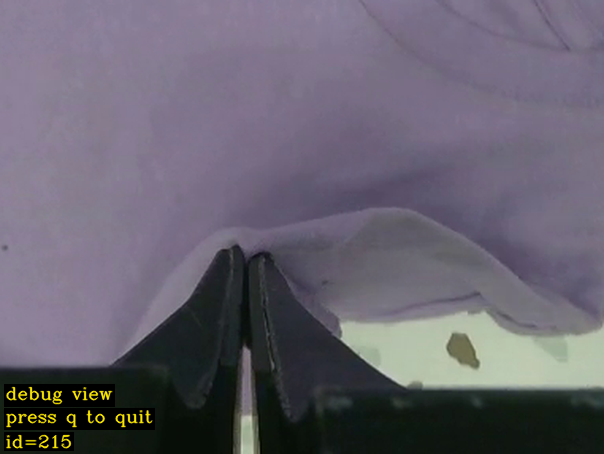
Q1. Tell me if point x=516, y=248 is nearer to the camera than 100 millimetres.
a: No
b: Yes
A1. a: No

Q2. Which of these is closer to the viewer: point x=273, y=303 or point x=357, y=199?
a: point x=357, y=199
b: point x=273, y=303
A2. b: point x=273, y=303

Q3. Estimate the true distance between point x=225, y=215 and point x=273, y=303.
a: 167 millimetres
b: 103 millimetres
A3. a: 167 millimetres

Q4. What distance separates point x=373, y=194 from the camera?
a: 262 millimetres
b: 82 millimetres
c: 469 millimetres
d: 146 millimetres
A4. a: 262 millimetres

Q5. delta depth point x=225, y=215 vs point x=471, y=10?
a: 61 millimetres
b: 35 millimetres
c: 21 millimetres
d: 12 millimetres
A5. b: 35 millimetres

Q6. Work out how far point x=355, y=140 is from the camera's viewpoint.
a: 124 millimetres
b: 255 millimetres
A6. b: 255 millimetres

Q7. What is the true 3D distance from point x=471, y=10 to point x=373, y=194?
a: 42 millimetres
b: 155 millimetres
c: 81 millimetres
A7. c: 81 millimetres

